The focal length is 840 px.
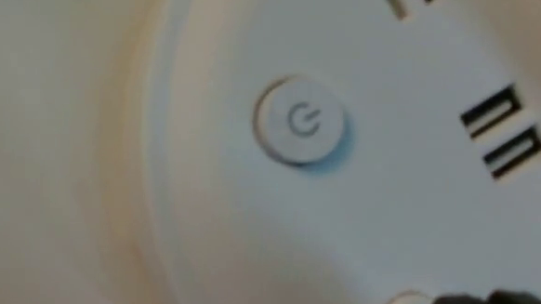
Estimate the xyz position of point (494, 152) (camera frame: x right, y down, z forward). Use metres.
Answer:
(0.038, 0.000, 0.150)

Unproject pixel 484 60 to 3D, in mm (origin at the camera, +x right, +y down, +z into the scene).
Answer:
(37, -16, 151)

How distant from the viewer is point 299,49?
0.466ft

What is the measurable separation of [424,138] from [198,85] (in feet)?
0.13

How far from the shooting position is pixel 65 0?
0.16 metres

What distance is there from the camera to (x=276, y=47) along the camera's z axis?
141 mm

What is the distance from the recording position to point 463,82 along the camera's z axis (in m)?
0.15

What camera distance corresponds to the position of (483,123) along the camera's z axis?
15.0 cm

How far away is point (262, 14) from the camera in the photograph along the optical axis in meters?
0.14

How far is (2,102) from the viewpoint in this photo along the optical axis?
15.6cm

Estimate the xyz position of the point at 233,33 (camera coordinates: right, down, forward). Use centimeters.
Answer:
(-0.6, -2.0, 14.0)

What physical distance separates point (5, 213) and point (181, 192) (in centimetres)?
3.9

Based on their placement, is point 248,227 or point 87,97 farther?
point 87,97

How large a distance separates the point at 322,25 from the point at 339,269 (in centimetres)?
4.1

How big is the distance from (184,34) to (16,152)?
4.2 centimetres

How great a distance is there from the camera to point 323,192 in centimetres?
14.1

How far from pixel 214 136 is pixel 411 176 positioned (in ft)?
0.11

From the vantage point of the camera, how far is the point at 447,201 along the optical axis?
0.15 m
